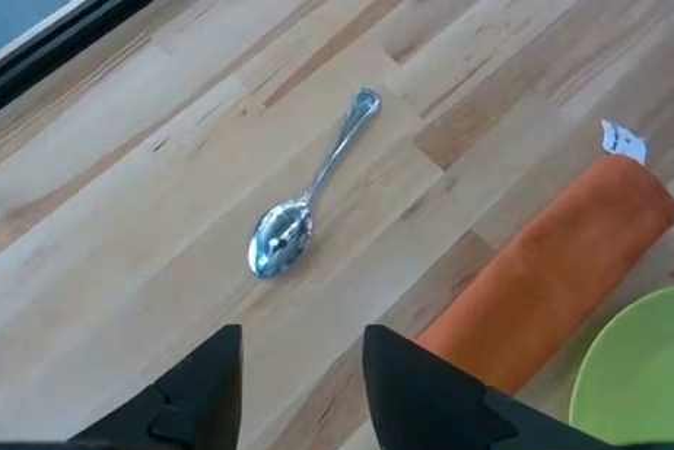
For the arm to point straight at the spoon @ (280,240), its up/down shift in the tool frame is 5cm down.
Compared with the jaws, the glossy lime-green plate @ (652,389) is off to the right.
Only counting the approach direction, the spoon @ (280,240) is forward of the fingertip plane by 24cm.
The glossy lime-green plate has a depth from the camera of 35cm.
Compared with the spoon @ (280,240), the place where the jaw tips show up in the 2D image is lower.
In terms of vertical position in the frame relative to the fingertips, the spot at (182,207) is further up.
